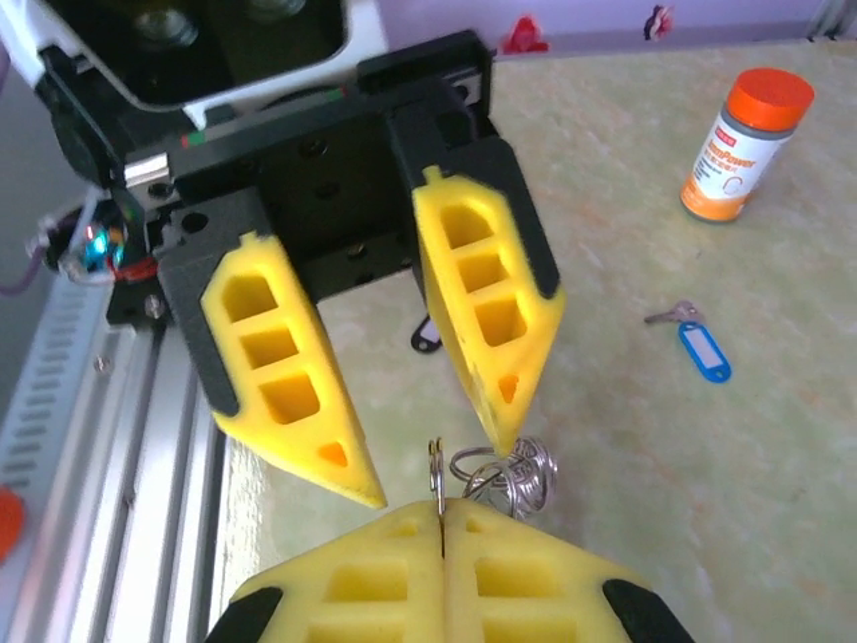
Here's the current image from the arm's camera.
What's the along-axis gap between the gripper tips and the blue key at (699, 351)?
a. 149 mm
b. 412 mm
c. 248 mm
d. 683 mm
c
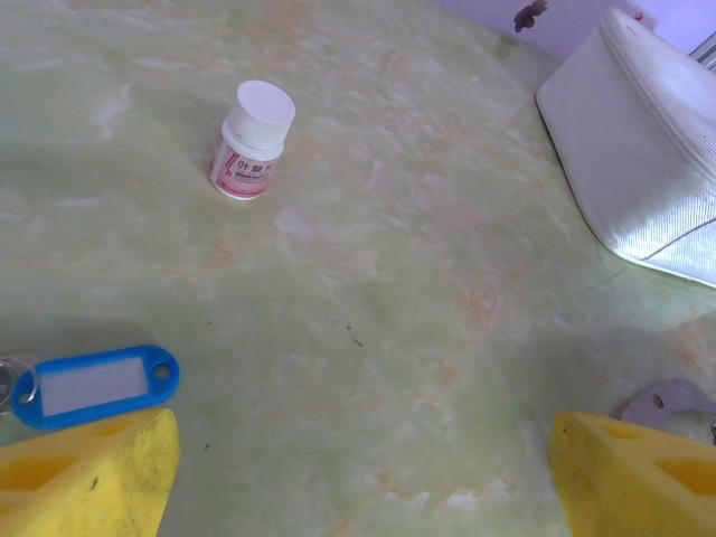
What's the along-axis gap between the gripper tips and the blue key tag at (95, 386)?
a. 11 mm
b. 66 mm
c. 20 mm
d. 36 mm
d
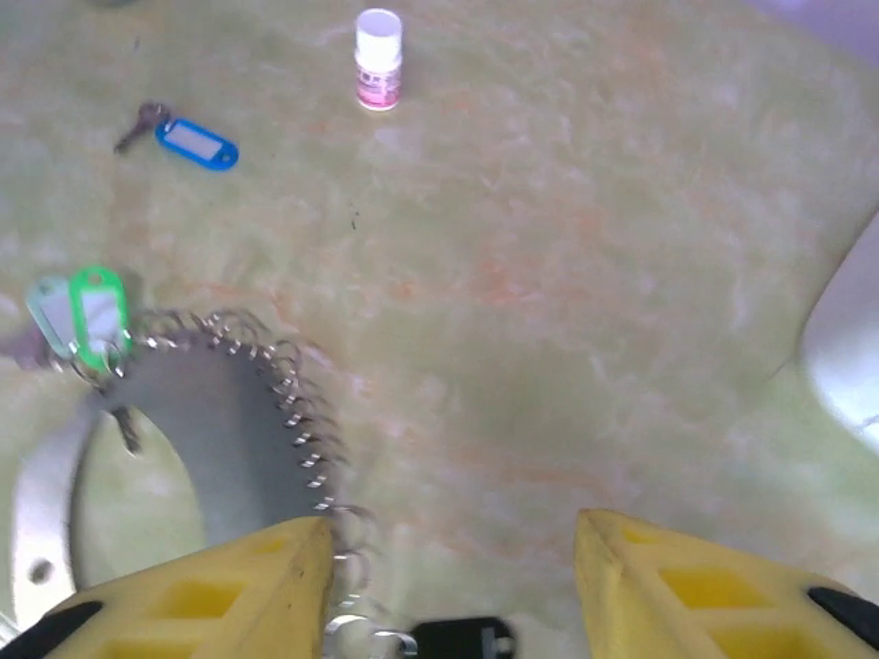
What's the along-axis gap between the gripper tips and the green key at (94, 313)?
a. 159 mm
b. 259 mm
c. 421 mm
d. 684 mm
a
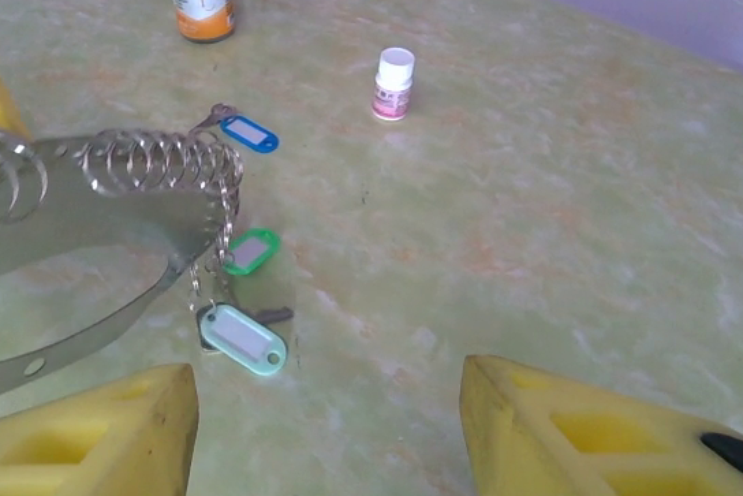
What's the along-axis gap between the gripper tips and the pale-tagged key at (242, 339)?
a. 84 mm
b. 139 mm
b
